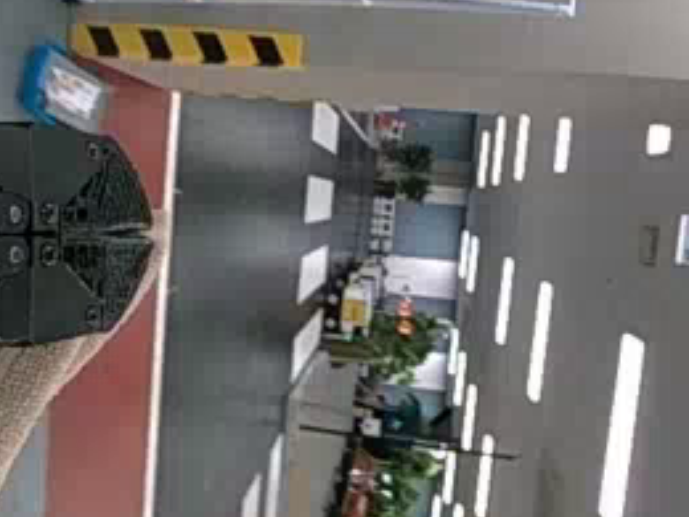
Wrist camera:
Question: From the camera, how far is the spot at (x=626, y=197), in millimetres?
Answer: 4031mm

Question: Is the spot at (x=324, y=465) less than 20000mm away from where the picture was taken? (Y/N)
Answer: Y

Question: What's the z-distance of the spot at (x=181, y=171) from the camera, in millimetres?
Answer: 2971mm

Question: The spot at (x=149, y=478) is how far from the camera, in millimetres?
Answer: 2965mm

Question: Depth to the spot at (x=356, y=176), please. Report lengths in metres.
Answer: 10.757m

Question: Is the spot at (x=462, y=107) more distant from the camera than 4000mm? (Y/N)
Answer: N

